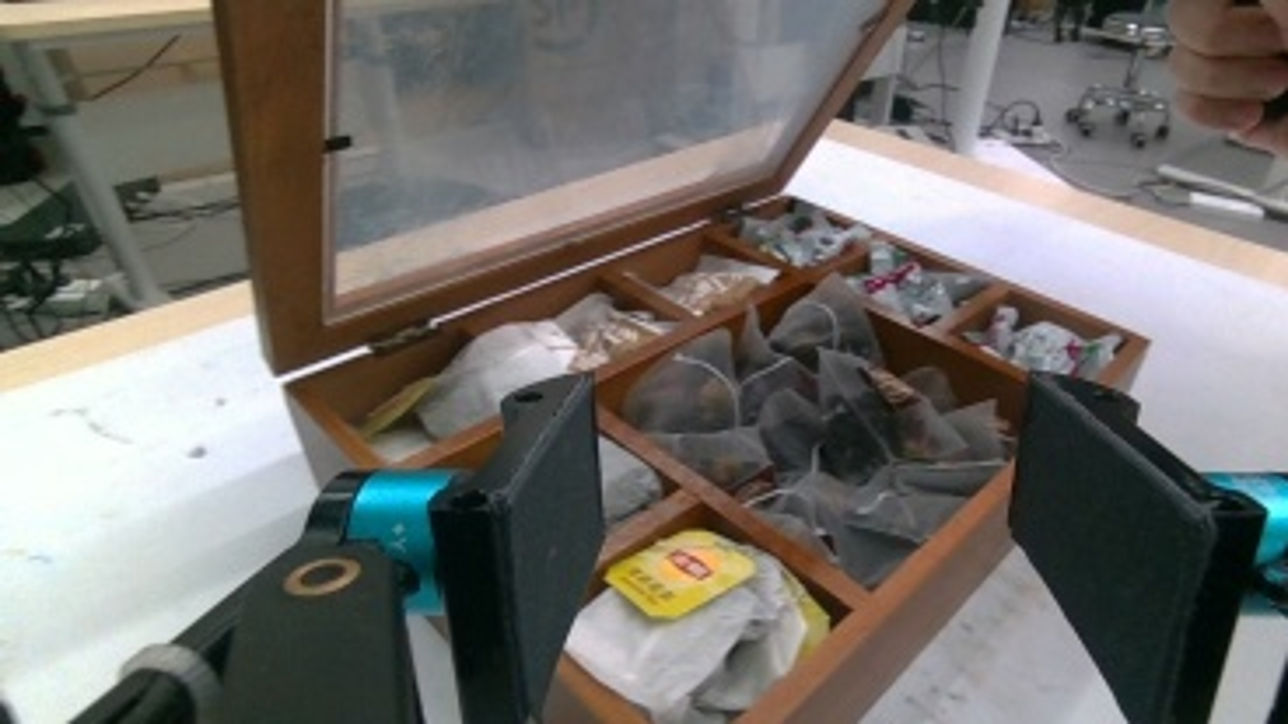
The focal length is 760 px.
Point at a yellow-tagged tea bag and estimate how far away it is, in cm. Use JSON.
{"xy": [680, 578], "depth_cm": 19.2}
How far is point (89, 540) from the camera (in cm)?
25.6
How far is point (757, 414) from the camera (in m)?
0.277
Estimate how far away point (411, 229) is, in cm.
24.4
